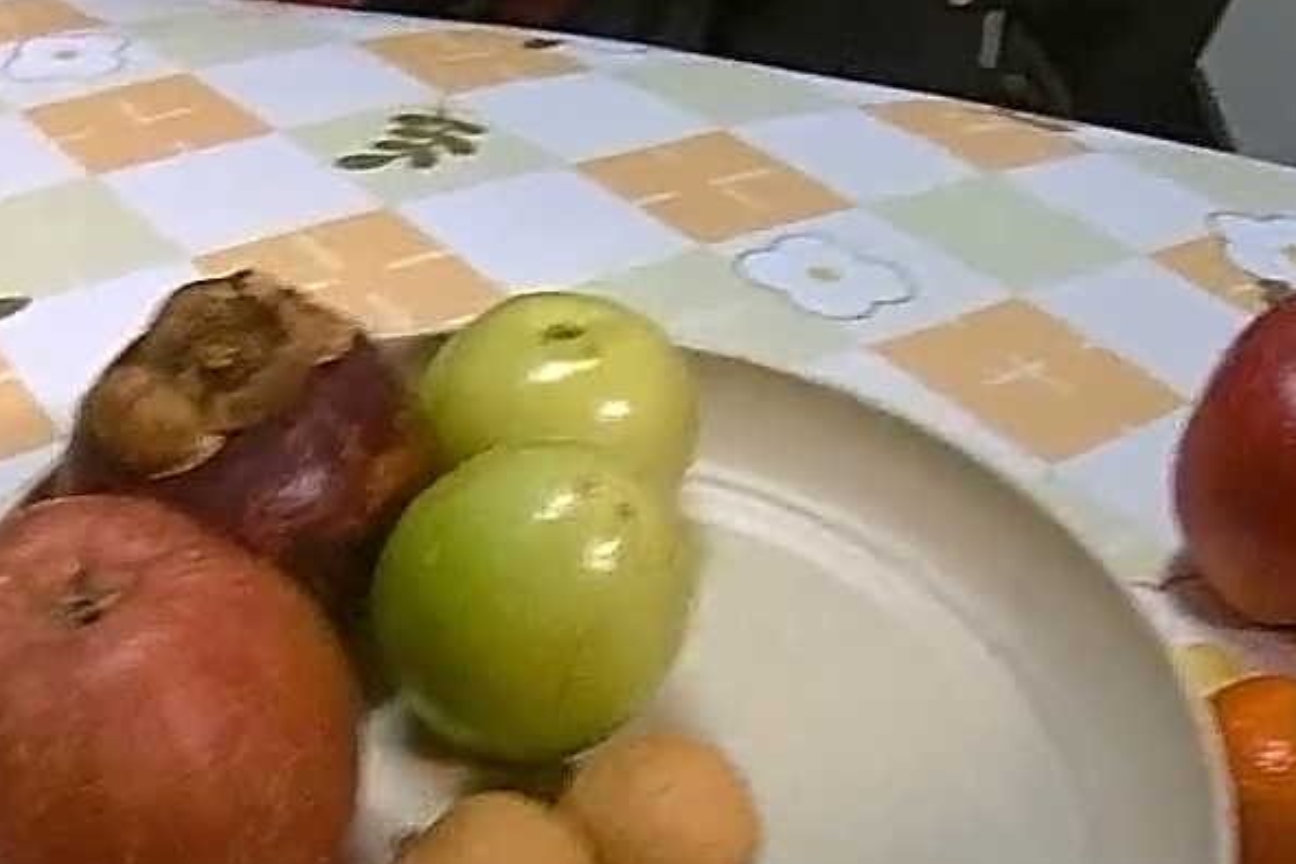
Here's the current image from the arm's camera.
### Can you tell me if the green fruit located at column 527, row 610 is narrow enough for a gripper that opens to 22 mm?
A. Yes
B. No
B.

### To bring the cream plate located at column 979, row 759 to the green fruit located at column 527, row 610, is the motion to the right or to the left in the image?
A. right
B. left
B.

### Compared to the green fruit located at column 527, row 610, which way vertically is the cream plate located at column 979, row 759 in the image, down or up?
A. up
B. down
B.

